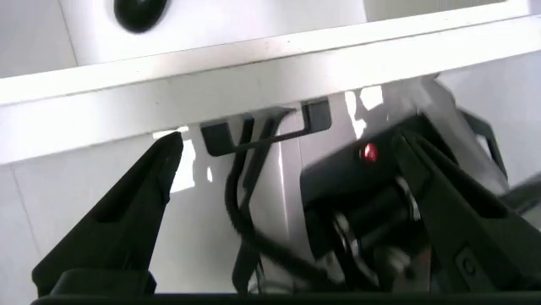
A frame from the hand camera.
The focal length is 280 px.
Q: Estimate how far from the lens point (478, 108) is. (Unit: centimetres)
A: 59.1 cm.
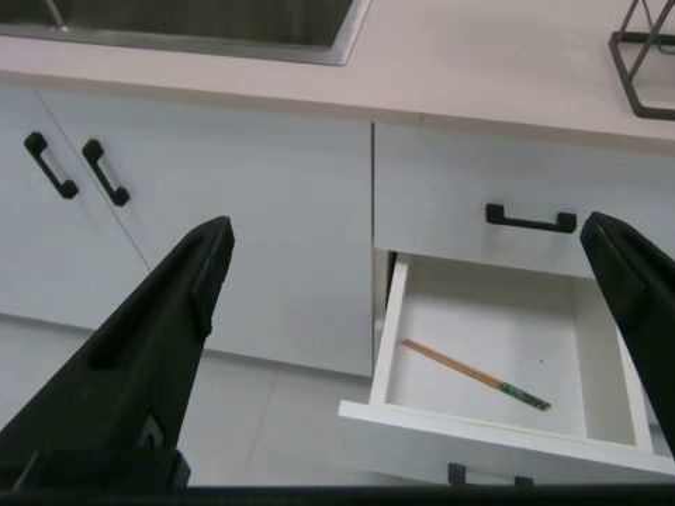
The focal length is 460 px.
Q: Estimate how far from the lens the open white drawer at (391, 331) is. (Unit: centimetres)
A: 58.7 cm.
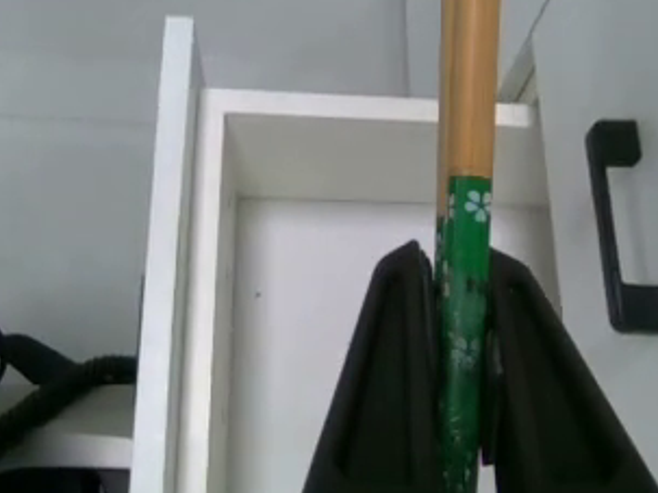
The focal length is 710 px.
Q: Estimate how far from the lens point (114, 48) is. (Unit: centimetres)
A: 107.9 cm.
